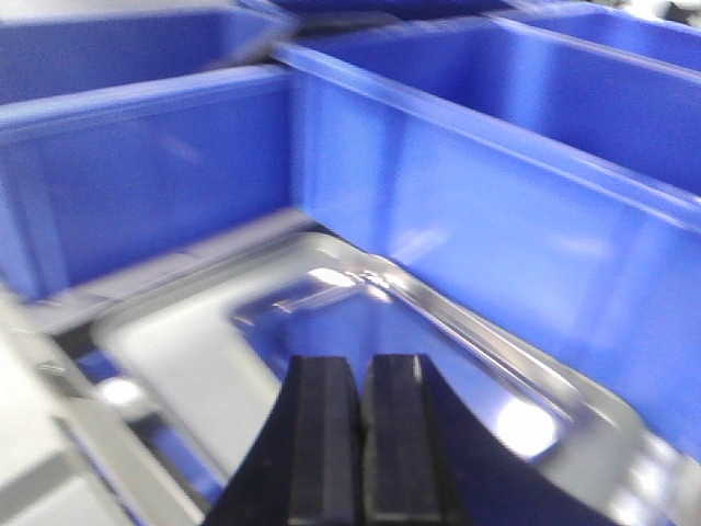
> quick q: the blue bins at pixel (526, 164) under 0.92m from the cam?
yep
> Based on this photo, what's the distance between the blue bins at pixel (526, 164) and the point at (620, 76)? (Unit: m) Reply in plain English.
The actual distance between the blue bins at pixel (526, 164) and the point at (620, 76) is close to 0.320m.
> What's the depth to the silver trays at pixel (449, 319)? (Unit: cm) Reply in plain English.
The silver trays at pixel (449, 319) sits 48.2cm from the camera.
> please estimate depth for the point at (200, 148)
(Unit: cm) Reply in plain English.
From the lens, the point at (200, 148) is about 51.9cm away.
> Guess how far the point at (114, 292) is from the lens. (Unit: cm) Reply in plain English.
Looking through the camera, the point at (114, 292) is about 47.9cm away.
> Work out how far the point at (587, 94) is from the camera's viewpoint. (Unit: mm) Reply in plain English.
The point at (587, 94) appears at a camera distance of 659mm.
